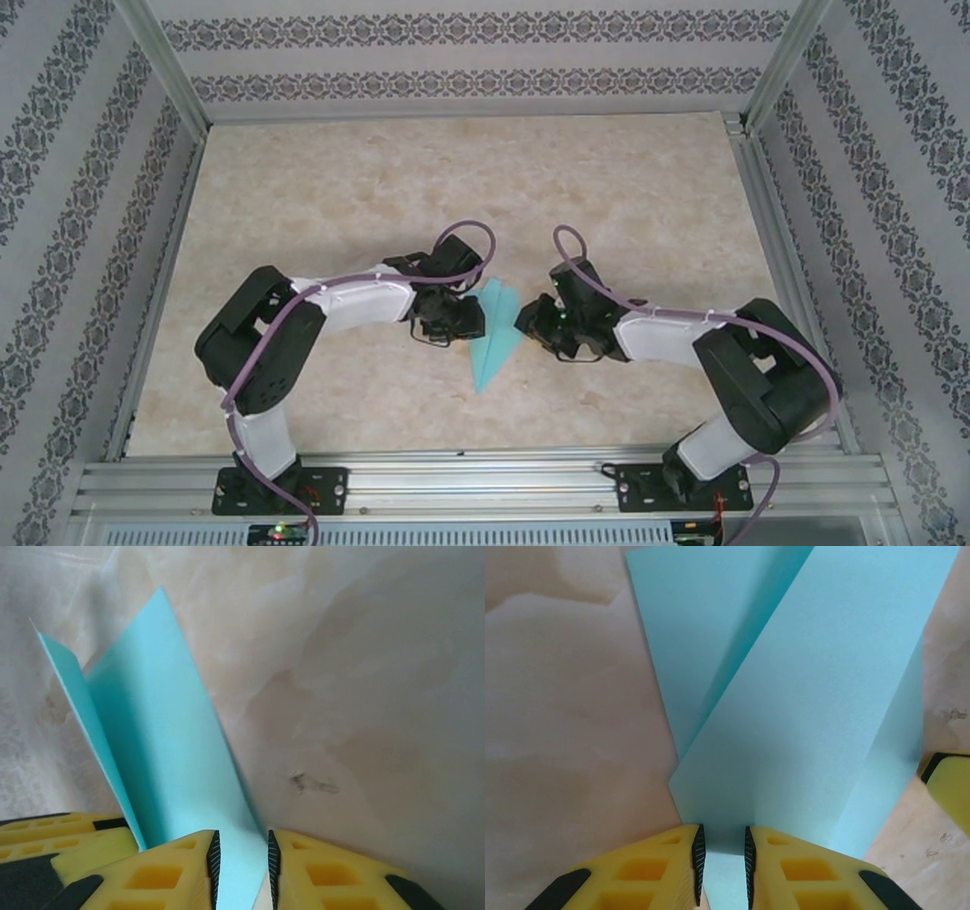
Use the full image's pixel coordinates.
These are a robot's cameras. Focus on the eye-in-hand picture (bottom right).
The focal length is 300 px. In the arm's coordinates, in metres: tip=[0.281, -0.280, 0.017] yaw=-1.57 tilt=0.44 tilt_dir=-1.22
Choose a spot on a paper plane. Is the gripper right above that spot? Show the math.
Paper plane: at (811, 720)
Going straight down, the gripper lands at: (721, 834)
Error right in the picture ≈ 0.030 m
Error up in the picture ≈ 0.035 m
Picture right, in the arm's axes = (cos(yaw), sin(yaw)) = (cos(-1.57), sin(-1.57)) = (0.001, -1.000)
Picture up, in the arm's axes = (-sin(yaw), cos(yaw)) = (1.000, 0.001)
Move = error right · picture right + error up · picture up = 0.030 · (0.001, -1.000) + 0.035 · (1.000, 0.001) = (0.035, -0.030) m
New position = tip + move = (0.281, -0.280) + (0.035, -0.030) = (0.316, -0.310) m
Length of the move = √(0.035² + (-0.030)²) = 0.046 m
Lined up (within 0.02 m)? 0.046 ≥ 0.02, so no
